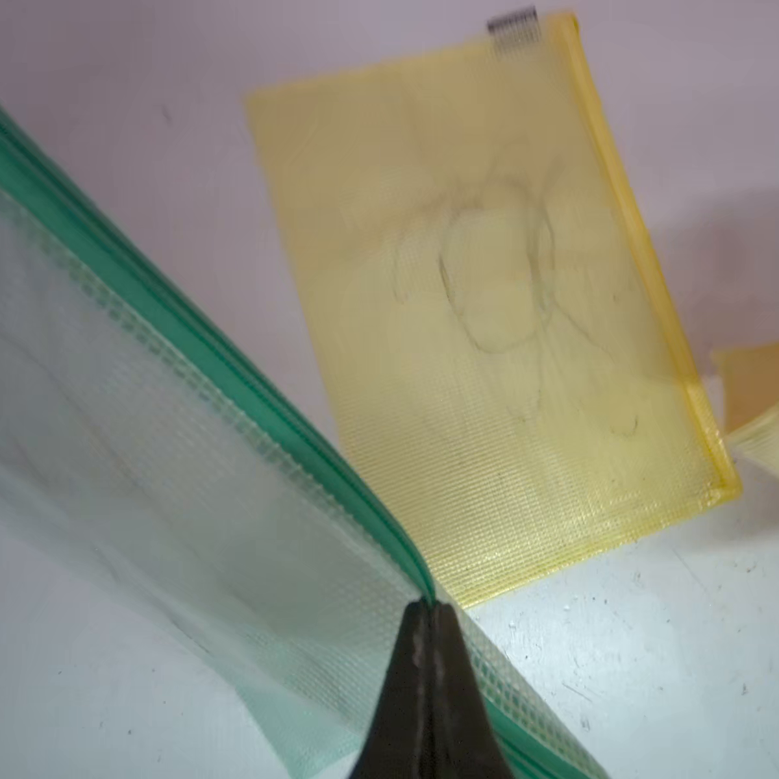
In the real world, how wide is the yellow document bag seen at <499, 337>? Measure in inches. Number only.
9.8
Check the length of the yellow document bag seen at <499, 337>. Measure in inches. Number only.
13.8
